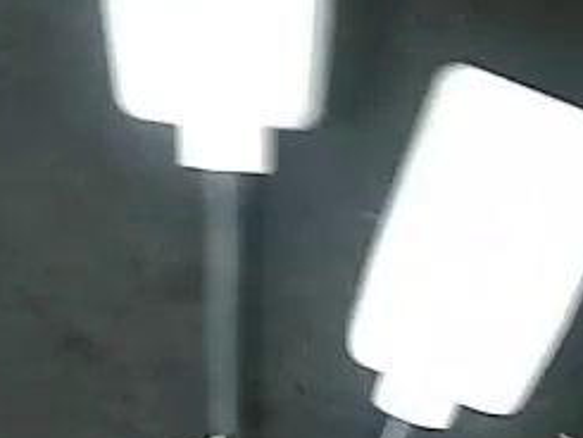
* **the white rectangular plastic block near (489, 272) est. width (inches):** 1.3
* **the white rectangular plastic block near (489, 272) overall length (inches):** 2.2
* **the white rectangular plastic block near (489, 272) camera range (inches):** 6.5
